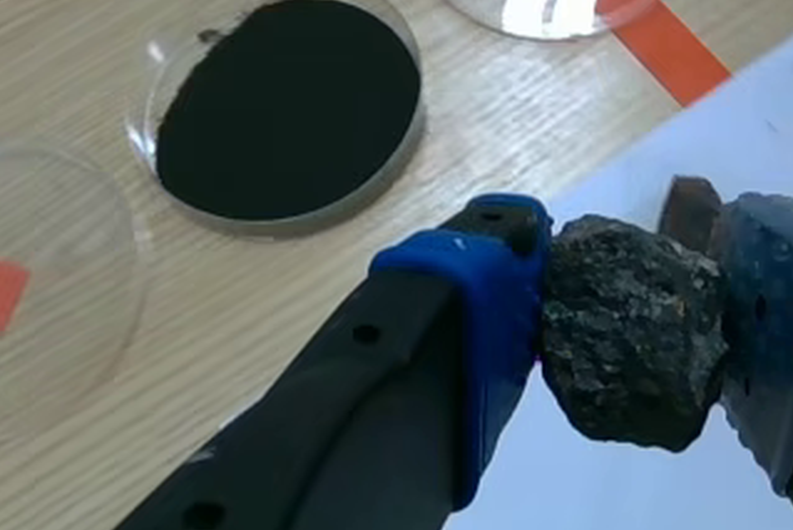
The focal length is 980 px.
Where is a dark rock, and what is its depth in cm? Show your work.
Pixel: (630, 317)
Edge pixels: (615, 439), (649, 233)
Size in pixels = √((649 - 615)² + (439 - 233)²) = 209 px
Real size ≈ 2.8 cm
Depth = focal length × real size / size in pixels = 980 × 2.8 / 209 = 13.1 cm
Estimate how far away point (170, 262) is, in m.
0.277
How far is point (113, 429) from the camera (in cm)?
25.8
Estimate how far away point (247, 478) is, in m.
0.080
